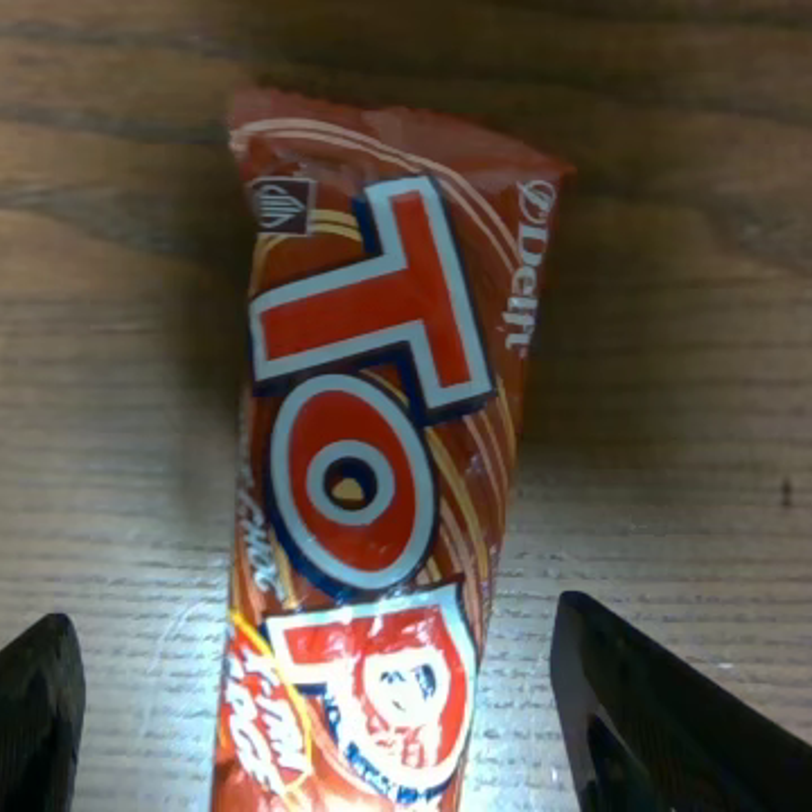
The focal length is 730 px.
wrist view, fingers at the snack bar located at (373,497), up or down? Up.
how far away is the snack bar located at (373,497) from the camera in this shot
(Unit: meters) 0.106 metres.
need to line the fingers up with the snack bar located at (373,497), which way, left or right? Right.
